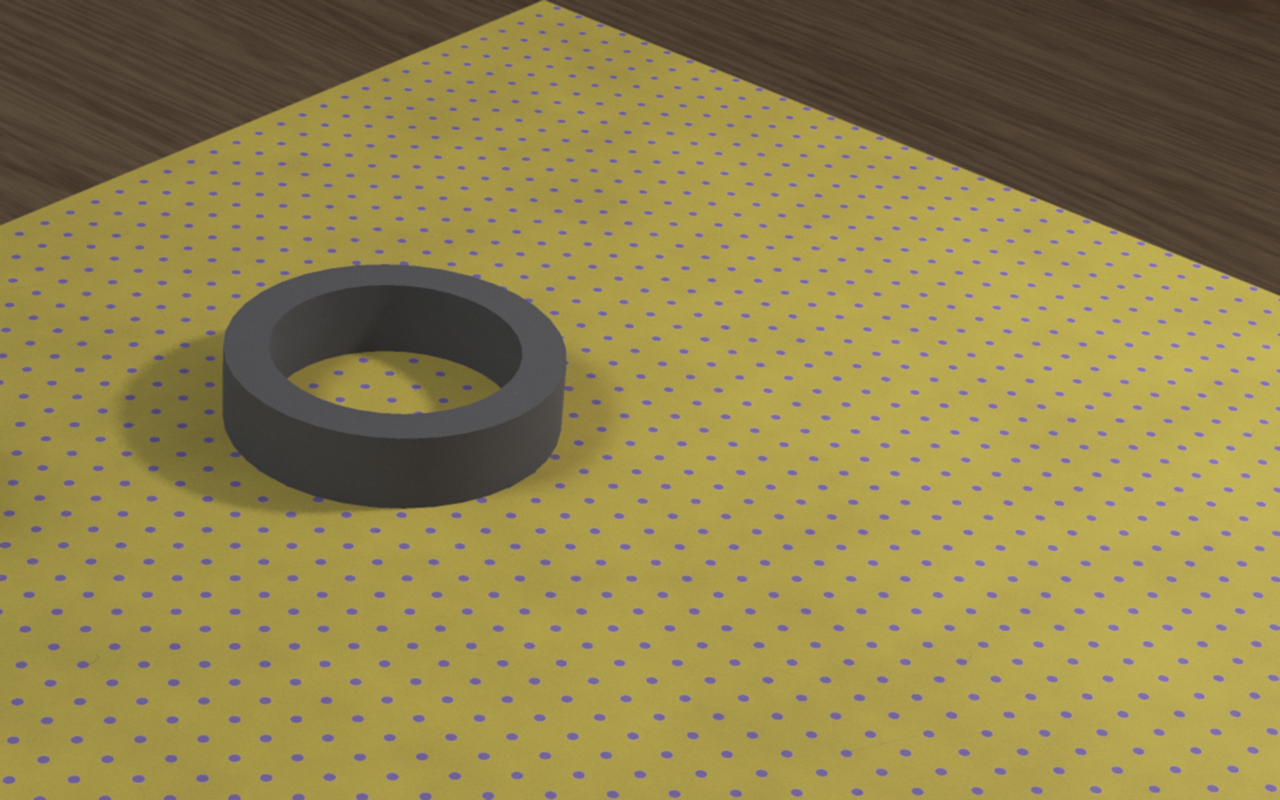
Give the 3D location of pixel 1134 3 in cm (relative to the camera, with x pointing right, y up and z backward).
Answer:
(56.7, 45.5, -327.9)

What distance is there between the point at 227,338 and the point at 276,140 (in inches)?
7.23

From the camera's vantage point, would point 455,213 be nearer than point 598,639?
No

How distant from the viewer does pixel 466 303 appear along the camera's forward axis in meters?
0.887

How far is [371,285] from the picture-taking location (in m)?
0.888

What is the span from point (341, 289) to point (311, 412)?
0.073 m

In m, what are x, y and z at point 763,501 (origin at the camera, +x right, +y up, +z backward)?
(0.037, -0.030, -0.846)

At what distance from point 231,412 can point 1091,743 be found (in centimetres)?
27.0

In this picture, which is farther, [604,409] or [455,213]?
[455,213]

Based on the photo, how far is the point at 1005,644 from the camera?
79.4cm

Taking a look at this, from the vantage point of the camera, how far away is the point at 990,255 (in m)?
0.992

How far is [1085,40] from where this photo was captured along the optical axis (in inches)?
125.04

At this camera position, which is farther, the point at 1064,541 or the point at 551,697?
the point at 1064,541

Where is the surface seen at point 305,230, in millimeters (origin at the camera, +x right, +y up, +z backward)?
(-113, 57, -965)

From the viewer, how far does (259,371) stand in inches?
33.01

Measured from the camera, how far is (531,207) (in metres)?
0.993

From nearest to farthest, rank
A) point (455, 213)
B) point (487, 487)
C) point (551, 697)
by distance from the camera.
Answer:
point (551, 697) < point (487, 487) < point (455, 213)

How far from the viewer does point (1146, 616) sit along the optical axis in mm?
811

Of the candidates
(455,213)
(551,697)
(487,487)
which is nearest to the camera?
(551,697)

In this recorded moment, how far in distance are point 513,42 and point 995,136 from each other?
1.885m

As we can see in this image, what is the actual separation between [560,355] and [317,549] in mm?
103

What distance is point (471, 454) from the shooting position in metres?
0.824

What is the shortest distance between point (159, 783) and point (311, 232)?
0.295 meters
